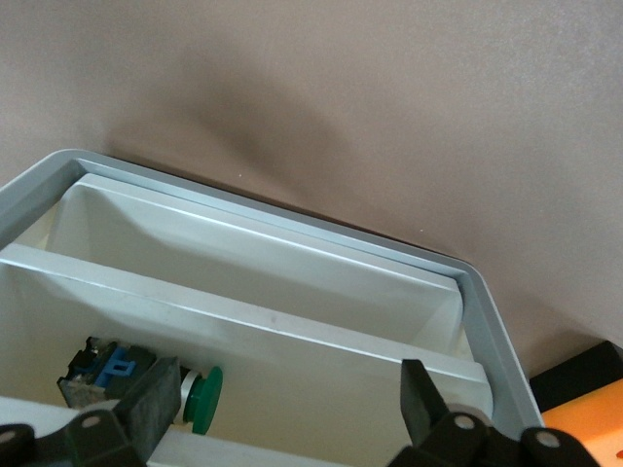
Question: So how far away from us is the drawer at (292, 220) in this picture? Roughly is fine. Tell me briefly.
Answer: Approximately 240 millimeters.

Question: camera to the green-capped button at (201, 399) distance pls
Roughly is fine. Tell me briefly.
Answer: Approximately 198 millimeters.

Question: i need the depth for point (463, 346)
Roughly is fine. Tell me briefly.
Answer: Looks like 238 millimeters.

Question: Which is at a greater distance from the camera, point (560, 440) or point (215, 245)? Tell me briefly.
Answer: Point (215, 245) lies farther out.

Question: How far is point (282, 61) from where the picture was taken? Roughly is fine. Tell me briefly.
Answer: Somewhere near 198 millimeters.

